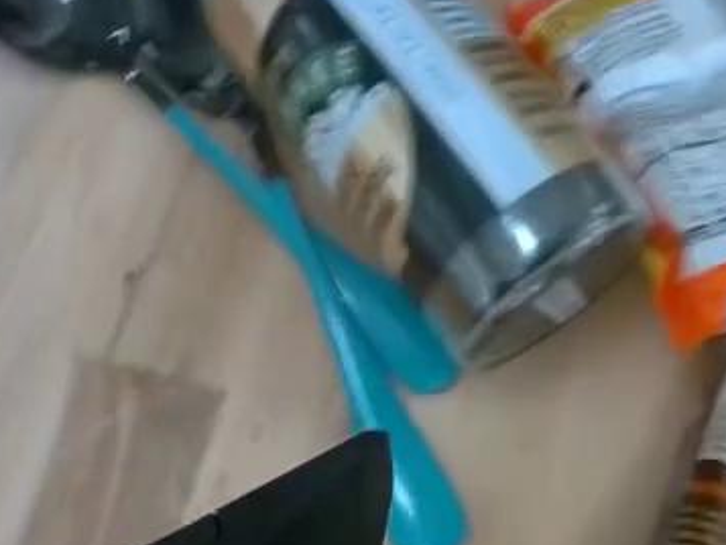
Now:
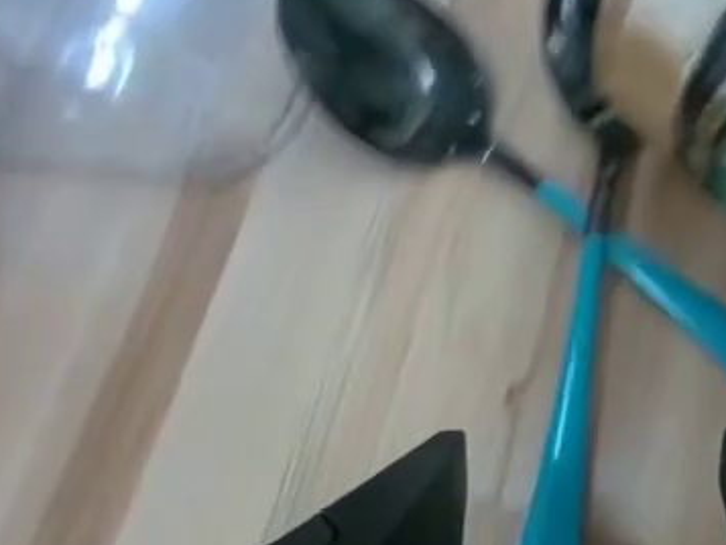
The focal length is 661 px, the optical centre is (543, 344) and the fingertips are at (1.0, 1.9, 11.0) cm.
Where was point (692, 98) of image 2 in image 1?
[263, 57]
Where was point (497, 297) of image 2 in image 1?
[124, 198]
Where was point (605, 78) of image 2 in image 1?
[209, 24]
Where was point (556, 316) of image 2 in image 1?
[175, 217]
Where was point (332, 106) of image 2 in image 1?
out of view
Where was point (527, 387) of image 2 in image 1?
[144, 273]
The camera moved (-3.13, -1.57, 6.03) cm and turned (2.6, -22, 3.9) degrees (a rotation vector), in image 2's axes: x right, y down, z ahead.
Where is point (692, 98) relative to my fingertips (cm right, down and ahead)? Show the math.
Match in image 1: (263, 57)
Lens distortion: small
Without the rotation = (263, 57) rotated by (-2.6, 22, -3.9) degrees = (518, 124)
Disparity in x = 518 - 692 = -174 px
Pixels from centre = 518 - 543 = -25 px
Depth = (focal length · move right - pixels from centre · move ahead) / disparity = (661 · (-3.13) - (-25) · 6.03) / (-174) = (-2068.93 - (-150.75)) / (-174) = -1918.18 / (-174) = 11.0 cm
Right of the camera = (x - centre x) · depth / focal length = (692 - 543) · 11.0 / 661 = 2.5 cm
Down from the camera = (y - centre y) · depth / focal length = (98 - 344) · 11.0 / 661 = -4.1 cm
Offset = (right, down, depth) - fingertips = (2.5, -4.1, 11.0) - (1.0, 1.9, 11.0) = (1.5, -6.0, 0.0) cm
Is that point where the fingertips would close? no
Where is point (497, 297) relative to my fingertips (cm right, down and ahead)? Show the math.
Match in image 1: (124, 198)
Lens distortion: small
Without the rotation = (124, 198) rotated by (-2.6, 22, -3.9) degrees = (417, 264)
Disparity in x = 417 - 497 = -80 px
Pixels from centre = 417 - 543 = -126 px
Depth = (focal length · move right - pixels from centre · move ahead) / disparity = (661 · (-3.13) - (-126) · 6.03) / (-80) = (-2068.93 - (-759.78)) / (-80) = -1309.15 / (-80) = 16.4 cm
Right of the camera = (x - centre x) · depth / focal length = (497 - 543) · 16.4 / 661 = -1.1 cm
Down from the camera = (y - centre y) · depth / focal length = (297 - 344) · 16.4 / 661 = -1.2 cm
Offset = (right, down, depth) - fingertips = (-1.1, -1.2, 16.4) - (1.0, 1.9, 11.0) = (-2.1, -3.1, 5.4) cm
Is that point where the fingertips would close? no
